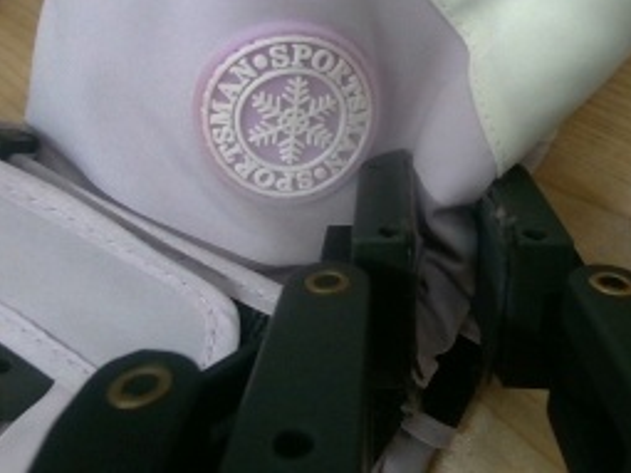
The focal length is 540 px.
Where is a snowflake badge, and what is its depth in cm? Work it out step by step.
Pixel: (288, 115)
Edge pixels: (201, 115), (372, 115)
Size in the image = 372 - 201 = 171 px
Physical size ≈ 2.8 cm
Distance = focal length × physical size / size in the image = 540 × 2.8 / 171 = 8.8 cm
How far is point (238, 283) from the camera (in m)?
0.089
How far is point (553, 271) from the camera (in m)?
0.076
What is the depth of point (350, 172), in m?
0.092
